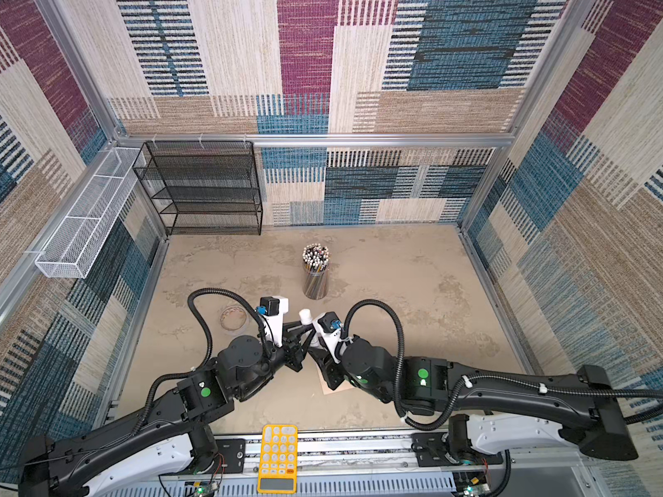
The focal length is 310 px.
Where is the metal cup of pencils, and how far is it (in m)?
(315, 256), 0.890 m
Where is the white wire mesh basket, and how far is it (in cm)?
(68, 252), 71.3 cm
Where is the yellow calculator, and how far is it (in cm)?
(277, 468), 71.9 cm
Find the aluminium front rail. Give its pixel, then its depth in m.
(386, 451), 0.767 m
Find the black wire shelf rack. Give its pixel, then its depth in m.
(195, 188), 1.115 m
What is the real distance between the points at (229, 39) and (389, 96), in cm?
44.3
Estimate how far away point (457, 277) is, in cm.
107.5
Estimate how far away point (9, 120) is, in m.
0.613
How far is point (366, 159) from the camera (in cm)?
104.8
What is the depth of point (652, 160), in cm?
58.4
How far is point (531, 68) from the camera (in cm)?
82.7
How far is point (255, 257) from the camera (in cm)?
114.0
